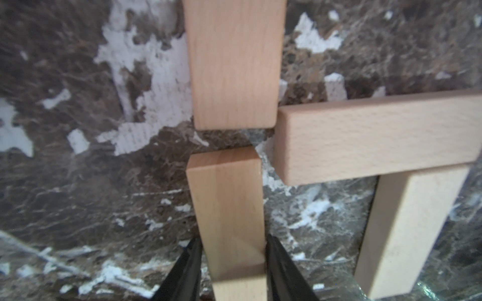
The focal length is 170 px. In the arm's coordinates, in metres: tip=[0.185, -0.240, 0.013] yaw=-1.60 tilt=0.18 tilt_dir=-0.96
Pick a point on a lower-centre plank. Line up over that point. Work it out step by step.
Lower-centre plank: at (226, 198)
Going straight down, the gripper lands at: (235, 245)
Offset right in the picture ≈ -0.006 m
Offset up in the picture ≈ 0.038 m
Picture right, in the arm's axes = (cos(yaw), sin(yaw)) = (cos(-1.60), sin(-1.60)) = (-0.029, -1.000)
Picture up, in the arm's axes = (-sin(yaw), cos(yaw)) = (1.000, -0.029)
Move = offset right * picture right + offset up * picture up = -0.006 * (-0.029, -1.000) + 0.038 * (1.000, -0.029) = (0.038, 0.005) m
Target = tip + move = (0.185, -0.240) + (0.038, 0.005) = (0.223, -0.235) m
Length of the move = sqrt(0.038^2 + 0.005^2) = 0.038 m
Lined up before moving (within 0.02 m)? 0.038 >= 0.02, so no
